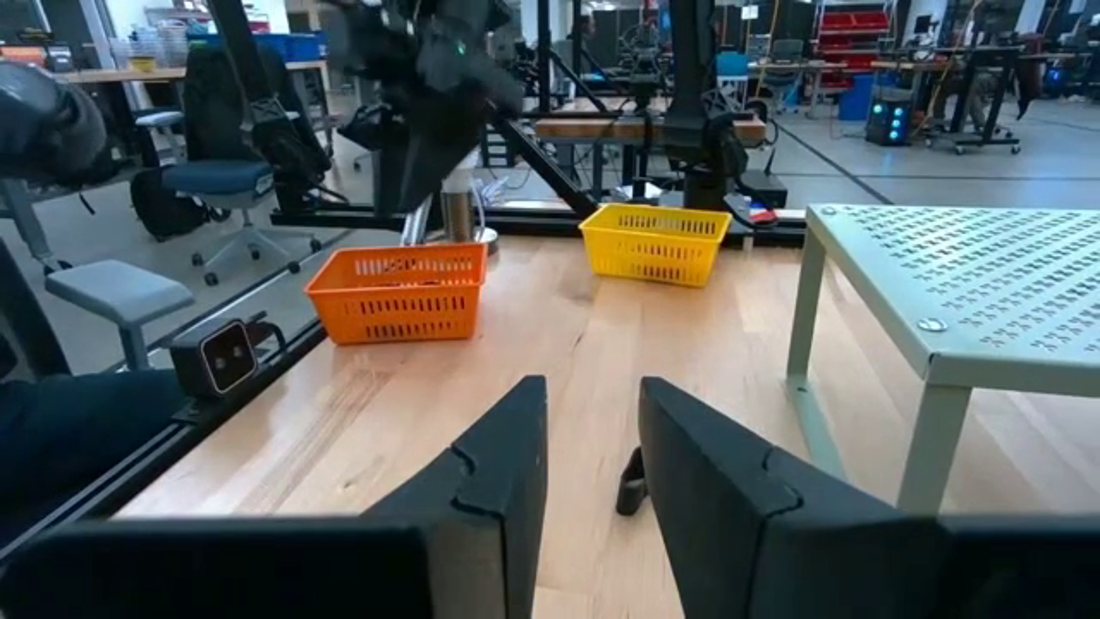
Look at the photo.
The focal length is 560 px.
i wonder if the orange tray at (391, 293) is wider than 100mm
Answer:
yep
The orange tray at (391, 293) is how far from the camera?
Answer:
0.467m
